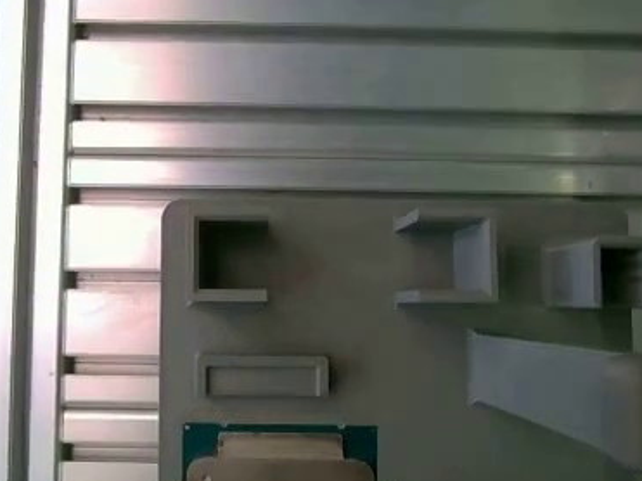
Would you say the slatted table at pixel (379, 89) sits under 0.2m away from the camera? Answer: no
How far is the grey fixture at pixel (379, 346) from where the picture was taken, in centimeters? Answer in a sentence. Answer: The grey fixture at pixel (379, 346) is at a depth of 31.8cm.
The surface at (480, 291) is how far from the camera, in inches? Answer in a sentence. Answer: Looking through the camera, the surface at (480, 291) is about 11.3in away.
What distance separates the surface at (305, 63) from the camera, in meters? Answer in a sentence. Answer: The camera sees the surface at (305, 63) at a depth of 0.333m.
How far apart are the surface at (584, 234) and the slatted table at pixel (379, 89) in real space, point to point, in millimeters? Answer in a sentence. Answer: The vector from the surface at (584, 234) to the slatted table at pixel (379, 89) has a length of 117mm.
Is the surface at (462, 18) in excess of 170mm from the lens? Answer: yes
